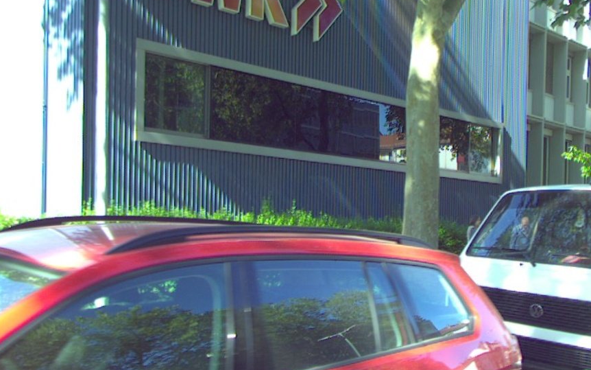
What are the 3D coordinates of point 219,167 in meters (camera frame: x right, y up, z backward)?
(-1.65, 0.36, -14.48)

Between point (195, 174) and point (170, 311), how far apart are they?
10.7 m

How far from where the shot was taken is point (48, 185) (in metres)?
13.1

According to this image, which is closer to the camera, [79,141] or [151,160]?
[79,141]

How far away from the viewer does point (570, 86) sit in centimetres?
2890

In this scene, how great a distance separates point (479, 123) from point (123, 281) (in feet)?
71.9

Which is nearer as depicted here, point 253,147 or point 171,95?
point 253,147

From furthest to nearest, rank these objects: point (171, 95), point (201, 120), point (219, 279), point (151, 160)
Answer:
point (171, 95) > point (201, 120) > point (151, 160) > point (219, 279)

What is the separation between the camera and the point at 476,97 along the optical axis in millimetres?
21638

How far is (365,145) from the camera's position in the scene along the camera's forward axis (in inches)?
705

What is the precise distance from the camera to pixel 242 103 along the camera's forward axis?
49.7ft

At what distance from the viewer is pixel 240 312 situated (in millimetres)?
3625

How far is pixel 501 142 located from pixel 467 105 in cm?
226

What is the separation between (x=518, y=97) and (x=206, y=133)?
13.1 meters

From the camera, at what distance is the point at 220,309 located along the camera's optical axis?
3.78 m

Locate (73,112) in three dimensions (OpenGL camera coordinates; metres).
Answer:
(-4.13, 1.29, -12.53)

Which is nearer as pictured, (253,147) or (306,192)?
(253,147)

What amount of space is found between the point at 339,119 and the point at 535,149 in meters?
13.3

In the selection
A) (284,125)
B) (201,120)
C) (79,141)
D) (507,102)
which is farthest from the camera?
(507,102)

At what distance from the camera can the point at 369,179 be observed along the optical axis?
59.0ft

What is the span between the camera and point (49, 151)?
13030 millimetres

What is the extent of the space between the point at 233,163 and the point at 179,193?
1606mm

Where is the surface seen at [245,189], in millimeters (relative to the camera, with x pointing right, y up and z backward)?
(-1133, -86, -15018)
